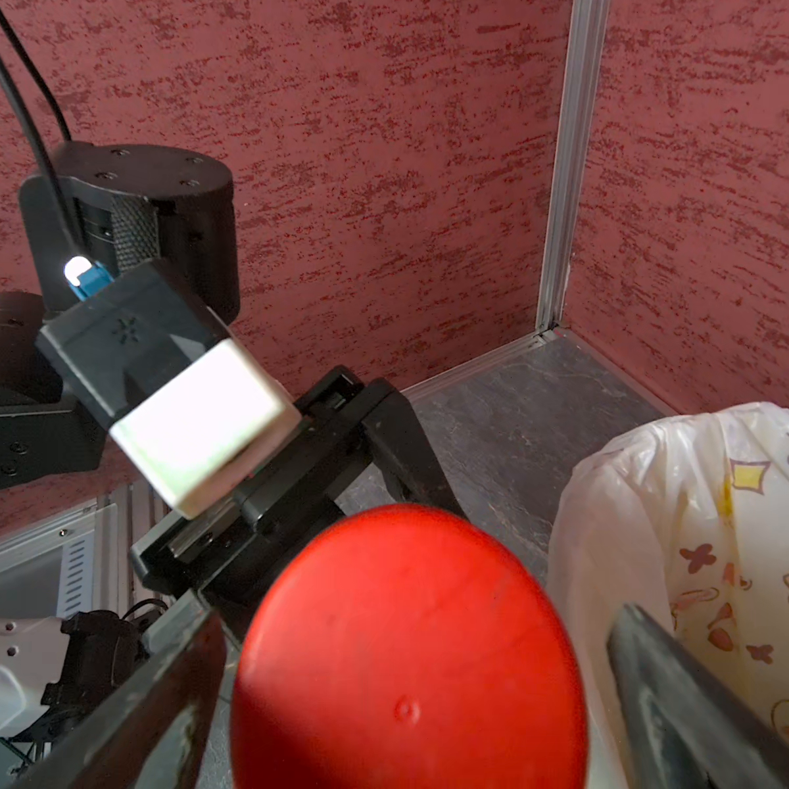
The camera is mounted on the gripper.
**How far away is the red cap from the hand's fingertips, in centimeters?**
1.5

